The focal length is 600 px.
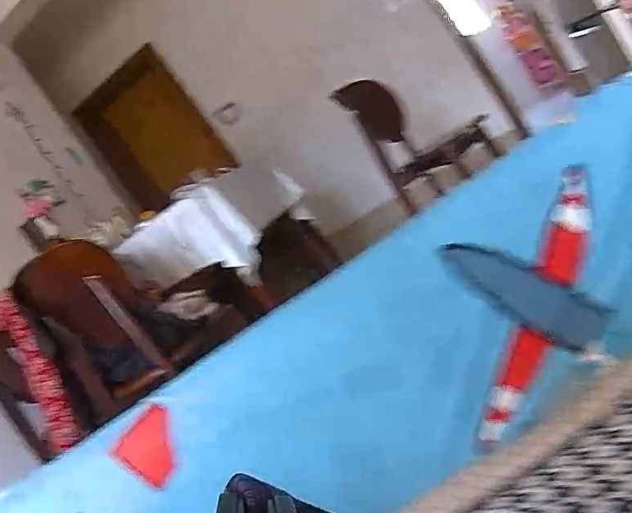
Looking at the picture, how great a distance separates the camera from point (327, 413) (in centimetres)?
42.0

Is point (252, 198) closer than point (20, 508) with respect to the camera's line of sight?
No

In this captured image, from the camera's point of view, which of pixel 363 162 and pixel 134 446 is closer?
pixel 134 446

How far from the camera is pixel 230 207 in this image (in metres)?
1.950

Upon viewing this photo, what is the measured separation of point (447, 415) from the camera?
40.9 cm

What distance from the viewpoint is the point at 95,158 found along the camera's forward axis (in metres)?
3.464

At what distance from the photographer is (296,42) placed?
155.27 inches

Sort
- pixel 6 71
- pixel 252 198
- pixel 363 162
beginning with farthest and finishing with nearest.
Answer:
pixel 363 162 → pixel 6 71 → pixel 252 198

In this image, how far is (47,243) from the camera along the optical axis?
2572 millimetres

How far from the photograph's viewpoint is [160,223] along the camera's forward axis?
6.350 feet

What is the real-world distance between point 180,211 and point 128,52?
2.737m

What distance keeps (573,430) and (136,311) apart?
132.2cm

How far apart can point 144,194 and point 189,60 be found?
40.46 inches

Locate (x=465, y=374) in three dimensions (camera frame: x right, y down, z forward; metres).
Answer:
(0.106, 0.079, 0.412)

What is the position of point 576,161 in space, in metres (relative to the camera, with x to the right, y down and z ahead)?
(0.193, -0.077, 0.421)

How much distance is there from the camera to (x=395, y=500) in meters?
0.405

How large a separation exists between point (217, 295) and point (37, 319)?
0.560m

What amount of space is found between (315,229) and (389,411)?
240.0 cm

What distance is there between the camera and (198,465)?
426 mm

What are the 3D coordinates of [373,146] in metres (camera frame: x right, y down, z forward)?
(0.245, -0.463, 2.522)

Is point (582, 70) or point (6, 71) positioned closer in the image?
point (582, 70)

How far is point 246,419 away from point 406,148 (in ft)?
7.742

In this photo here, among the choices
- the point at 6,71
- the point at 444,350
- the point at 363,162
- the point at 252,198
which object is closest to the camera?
the point at 444,350
